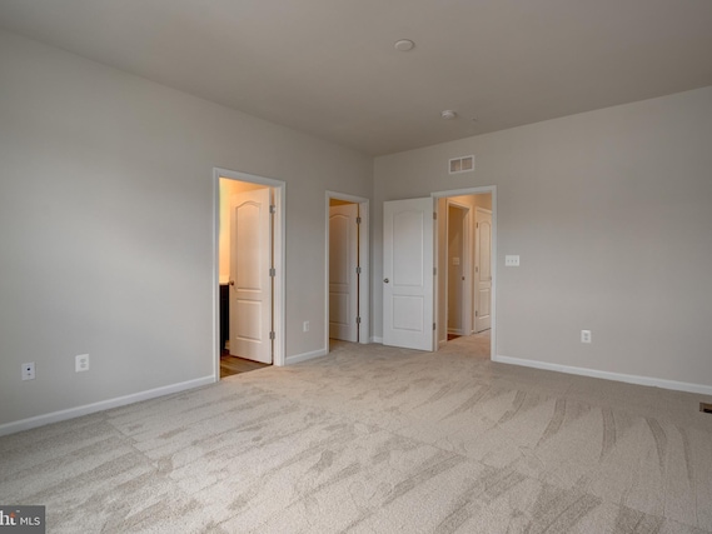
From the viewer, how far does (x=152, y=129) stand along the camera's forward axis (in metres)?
3.54

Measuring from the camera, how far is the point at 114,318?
130 inches

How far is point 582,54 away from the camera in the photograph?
10.00 feet

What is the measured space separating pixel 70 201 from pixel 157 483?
216cm

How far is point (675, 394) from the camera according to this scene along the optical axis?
3.62 meters

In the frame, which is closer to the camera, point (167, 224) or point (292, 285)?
point (167, 224)

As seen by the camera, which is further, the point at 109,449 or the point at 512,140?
the point at 512,140

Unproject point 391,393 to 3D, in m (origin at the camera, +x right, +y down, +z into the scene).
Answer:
(0.32, 1.14, 3.68)

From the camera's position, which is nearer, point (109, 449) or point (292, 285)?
point (109, 449)

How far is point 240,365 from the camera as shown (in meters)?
4.73

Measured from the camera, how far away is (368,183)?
235 inches

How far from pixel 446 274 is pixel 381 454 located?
3.83 metres

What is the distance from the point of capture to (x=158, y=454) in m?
2.51

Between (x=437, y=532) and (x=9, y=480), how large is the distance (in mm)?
2274

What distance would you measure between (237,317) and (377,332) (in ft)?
6.73

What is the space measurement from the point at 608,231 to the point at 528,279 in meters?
0.94

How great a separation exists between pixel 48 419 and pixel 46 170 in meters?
1.81

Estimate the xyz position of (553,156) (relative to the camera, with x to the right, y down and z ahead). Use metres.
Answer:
(2.18, -1.21, 4.47)

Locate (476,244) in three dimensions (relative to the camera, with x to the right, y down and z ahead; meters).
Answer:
(2.05, -0.39, 6.92)

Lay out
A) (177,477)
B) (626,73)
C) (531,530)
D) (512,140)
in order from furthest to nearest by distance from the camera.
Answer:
(512,140)
(626,73)
(177,477)
(531,530)

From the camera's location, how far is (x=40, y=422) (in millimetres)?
2946

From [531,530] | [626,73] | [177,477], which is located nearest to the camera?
[531,530]

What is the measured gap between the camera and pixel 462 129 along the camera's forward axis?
4.79m
